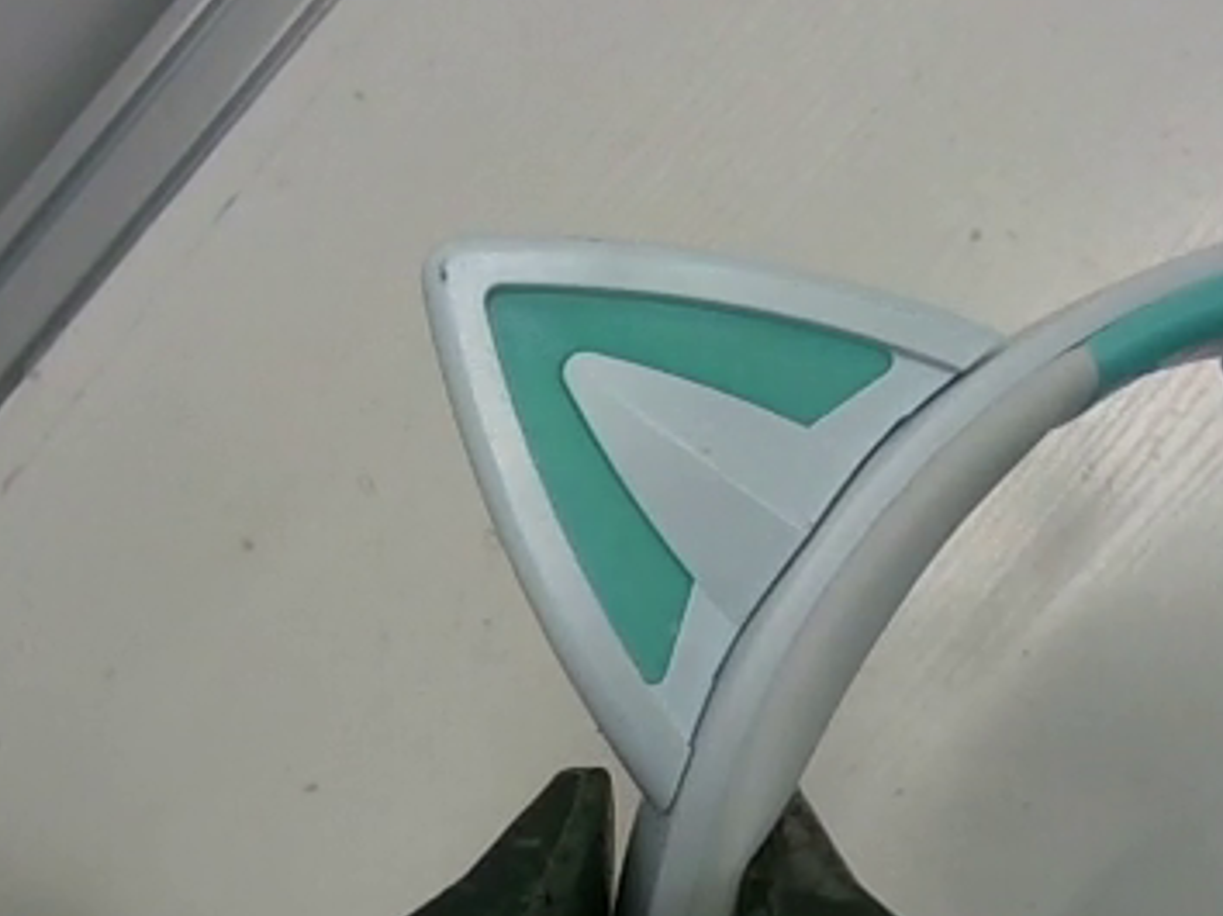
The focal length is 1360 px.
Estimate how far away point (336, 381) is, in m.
0.435
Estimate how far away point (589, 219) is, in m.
0.431
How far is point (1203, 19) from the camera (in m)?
0.416
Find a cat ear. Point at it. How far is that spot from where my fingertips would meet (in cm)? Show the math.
Where the fingertips would meet: pixel (674, 803), depth ≈ 14.9 cm
Cat ear: pixel (668, 409), depth ≈ 12.1 cm
Ahead = object depth - fingertip depth = 12.1 - 14.9 = -2.8 cm
Right of the fingertips ≈ 0.1 cm
Down from the fingertips ≈ -3.8 cm
Straight-line distance = √(ahead² + right² + down²) = √((-2.8)² + 0.1² + (-3.8)²) = 4.7 cm
